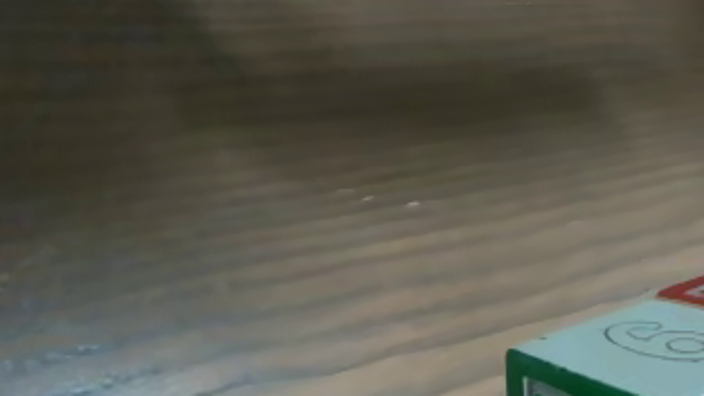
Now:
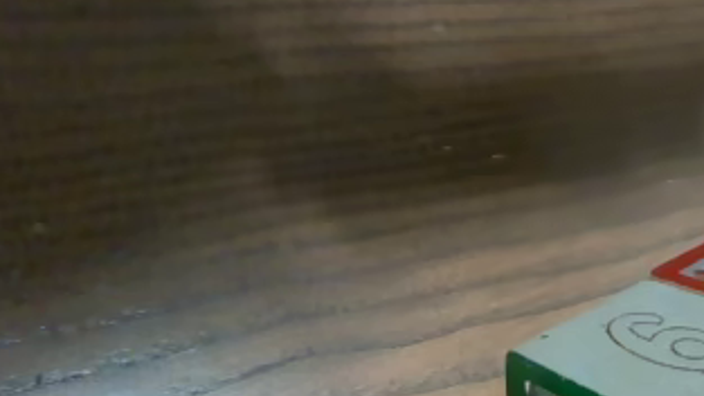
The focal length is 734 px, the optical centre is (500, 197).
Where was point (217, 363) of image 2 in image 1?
[161, 391]
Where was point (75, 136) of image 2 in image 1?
[36, 197]
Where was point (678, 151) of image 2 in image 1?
[583, 195]
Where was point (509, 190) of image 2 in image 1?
[426, 233]
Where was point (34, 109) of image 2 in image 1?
[1, 175]
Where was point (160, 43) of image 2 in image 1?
[110, 117]
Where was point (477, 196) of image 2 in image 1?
[397, 240]
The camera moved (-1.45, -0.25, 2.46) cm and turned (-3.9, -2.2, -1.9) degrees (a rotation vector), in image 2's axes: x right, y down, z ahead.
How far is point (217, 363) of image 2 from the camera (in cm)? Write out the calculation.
In image 1: (161, 391)
Lens distortion: small
Corrected for the turn = (161, 391) rotated by (3.9, 2.2, 1.9) degrees = (194, 325)
Disparity in y = 325 - 363 = -38 px
Pixels from centre = 325 - 197 = 128 px
Depth = (focal length · move down - pixels from centre · move ahead) / disparity = (734 · (-0.25) - 128 · 2.46) / (-38) = (-183.5 - 314.88) / (-38) = -498.38 / (-38) = 13.1 cm
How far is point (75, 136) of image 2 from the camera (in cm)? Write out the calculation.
In image 1: (36, 197)
Lens distortion: small
Corrected for the turn = (36, 197) rotated by (3.9, 2.2, 1.9) degrees = (74, 133)
Disparity in y = 133 - 136 = -3 px, too small to triangulate
Estimated depth ≈ 12.0 cm
